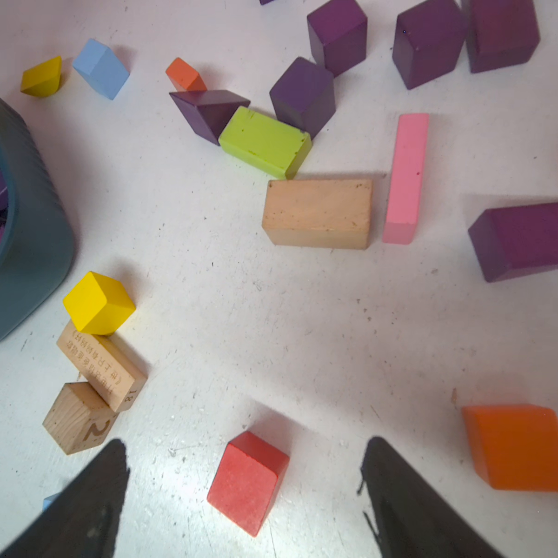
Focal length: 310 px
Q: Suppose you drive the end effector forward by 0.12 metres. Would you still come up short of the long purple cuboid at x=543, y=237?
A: Nope.
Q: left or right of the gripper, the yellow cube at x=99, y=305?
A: left
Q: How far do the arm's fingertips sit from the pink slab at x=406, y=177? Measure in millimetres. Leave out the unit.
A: 152
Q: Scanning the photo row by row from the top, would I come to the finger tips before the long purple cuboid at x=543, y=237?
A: Nope.
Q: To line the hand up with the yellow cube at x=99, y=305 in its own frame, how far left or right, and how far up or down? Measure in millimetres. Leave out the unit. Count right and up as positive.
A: -101, -24
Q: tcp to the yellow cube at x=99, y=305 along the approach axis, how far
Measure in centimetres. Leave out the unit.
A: 12.2
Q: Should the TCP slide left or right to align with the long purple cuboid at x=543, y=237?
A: right
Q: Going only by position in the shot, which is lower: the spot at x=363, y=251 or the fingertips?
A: The fingertips.
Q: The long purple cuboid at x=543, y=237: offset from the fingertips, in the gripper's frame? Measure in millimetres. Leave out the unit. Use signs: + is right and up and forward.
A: 144, 37, 82
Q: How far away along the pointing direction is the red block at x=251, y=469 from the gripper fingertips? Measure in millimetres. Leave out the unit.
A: 40
